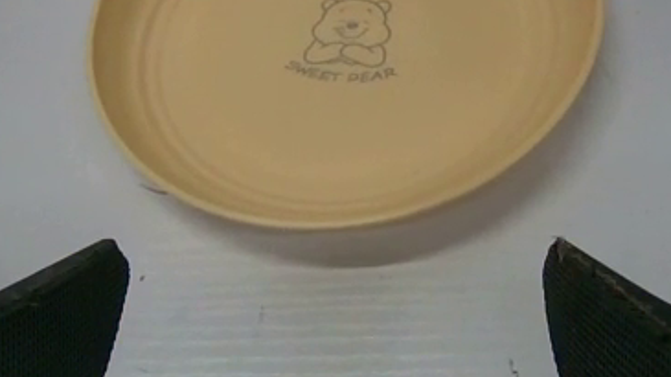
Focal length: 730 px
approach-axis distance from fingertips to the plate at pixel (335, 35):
5.8 in
